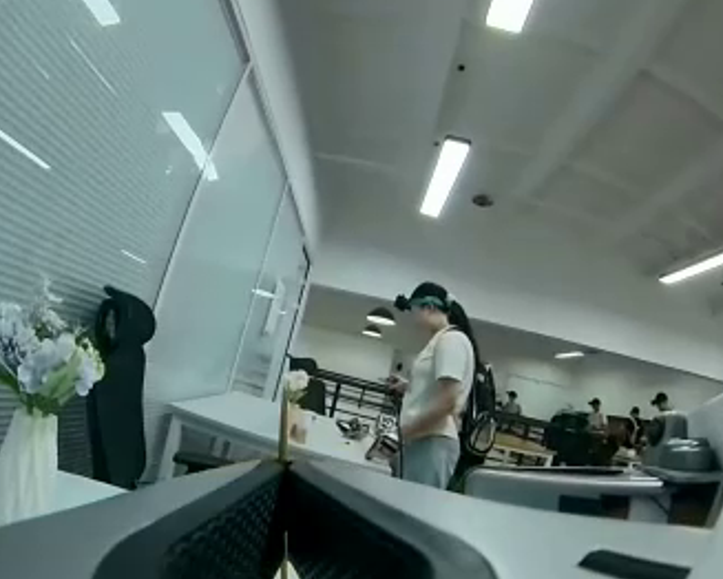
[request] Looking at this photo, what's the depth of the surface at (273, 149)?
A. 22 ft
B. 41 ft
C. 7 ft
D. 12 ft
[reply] C.
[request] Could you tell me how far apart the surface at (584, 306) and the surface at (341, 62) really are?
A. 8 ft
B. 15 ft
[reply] B.
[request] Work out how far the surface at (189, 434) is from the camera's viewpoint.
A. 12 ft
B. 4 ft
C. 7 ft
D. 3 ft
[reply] B.
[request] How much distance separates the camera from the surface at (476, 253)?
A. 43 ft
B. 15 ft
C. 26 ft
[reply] B.
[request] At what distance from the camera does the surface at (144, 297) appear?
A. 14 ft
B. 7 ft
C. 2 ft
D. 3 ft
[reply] D.
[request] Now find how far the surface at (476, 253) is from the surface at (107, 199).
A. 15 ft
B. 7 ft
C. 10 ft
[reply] A.
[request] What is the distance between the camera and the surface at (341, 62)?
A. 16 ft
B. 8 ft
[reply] B.
